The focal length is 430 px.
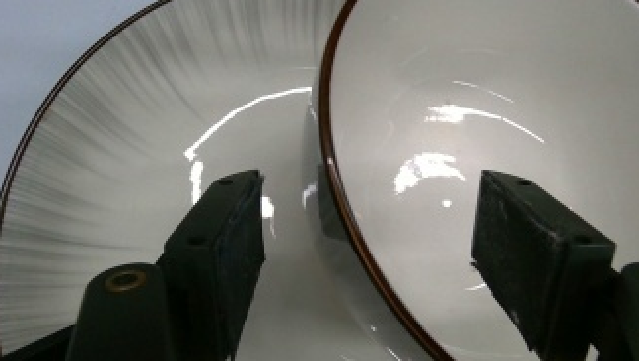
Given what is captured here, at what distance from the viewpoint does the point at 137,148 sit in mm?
128

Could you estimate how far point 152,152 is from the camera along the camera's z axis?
13.0 cm

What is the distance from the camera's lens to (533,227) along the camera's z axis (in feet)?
0.252

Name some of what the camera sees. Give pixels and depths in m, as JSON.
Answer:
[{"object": "bowl", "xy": [519, 95], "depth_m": 0.138}, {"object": "plate", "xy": [105, 164], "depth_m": 0.121}]

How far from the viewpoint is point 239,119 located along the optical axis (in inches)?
5.73

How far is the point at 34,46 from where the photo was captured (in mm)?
146

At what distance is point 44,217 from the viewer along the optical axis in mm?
107

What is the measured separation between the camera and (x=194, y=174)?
13.5cm

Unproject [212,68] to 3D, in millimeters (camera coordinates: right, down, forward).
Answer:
(-34, -36, 141)

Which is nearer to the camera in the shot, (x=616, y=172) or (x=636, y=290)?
(x=636, y=290)

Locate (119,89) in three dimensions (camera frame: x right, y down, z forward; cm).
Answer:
(-5.5, -2.5, 12.3)

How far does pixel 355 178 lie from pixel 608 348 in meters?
0.094

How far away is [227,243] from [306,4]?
0.102m

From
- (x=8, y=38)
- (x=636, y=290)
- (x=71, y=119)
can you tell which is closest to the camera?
(x=636, y=290)

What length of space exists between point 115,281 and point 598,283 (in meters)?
0.079

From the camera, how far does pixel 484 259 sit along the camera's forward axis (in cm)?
9.8

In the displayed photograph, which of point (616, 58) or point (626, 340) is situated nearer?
point (626, 340)
